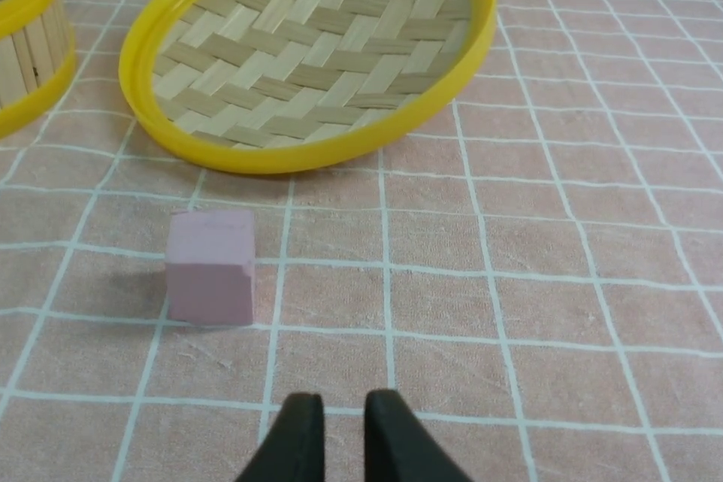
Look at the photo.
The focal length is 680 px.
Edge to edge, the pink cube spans 3.4 cm.
